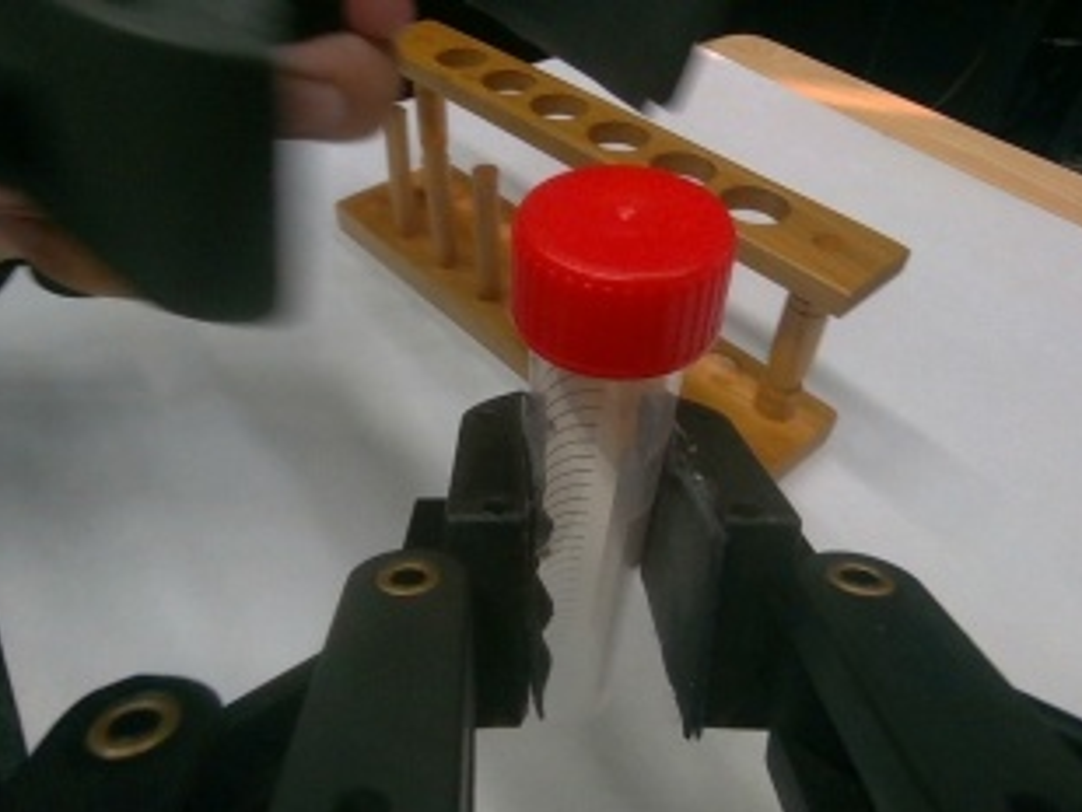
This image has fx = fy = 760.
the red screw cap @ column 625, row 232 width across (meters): 0.016
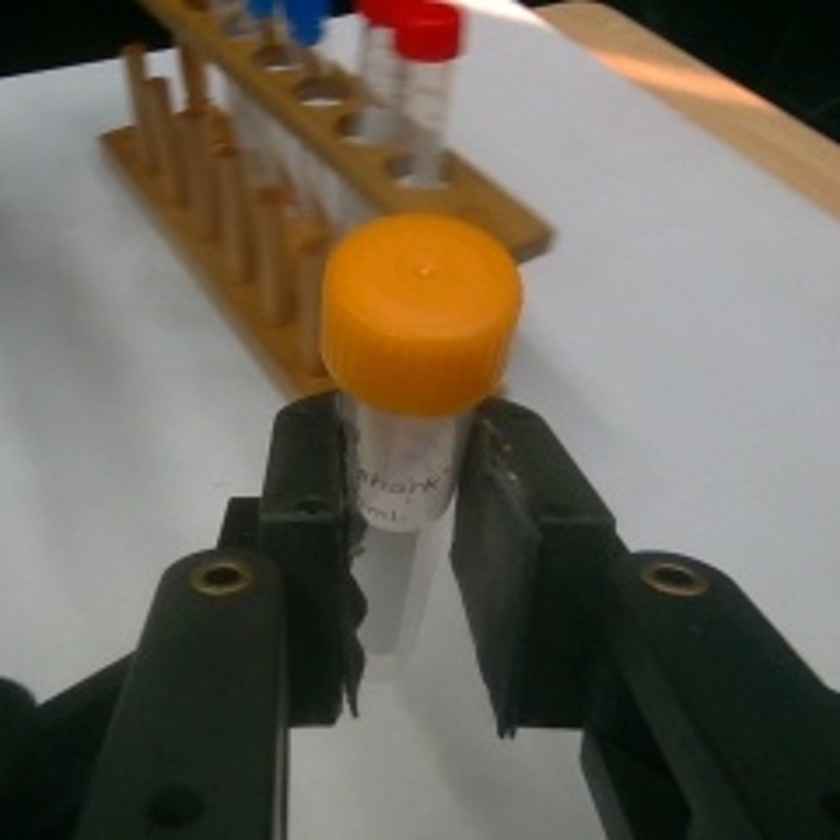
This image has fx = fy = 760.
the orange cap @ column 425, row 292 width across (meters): 0.016
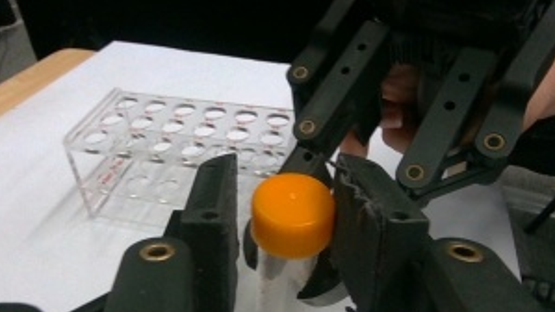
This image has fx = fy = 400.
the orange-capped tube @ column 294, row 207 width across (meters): 0.019
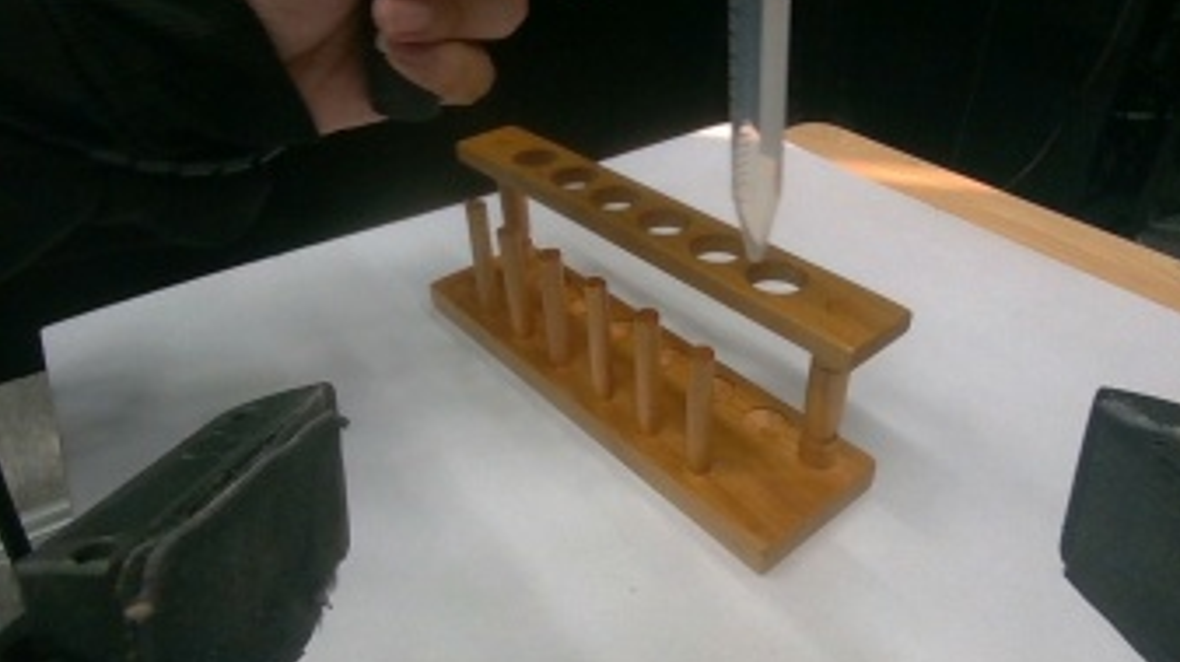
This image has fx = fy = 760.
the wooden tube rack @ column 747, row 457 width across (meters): 0.101
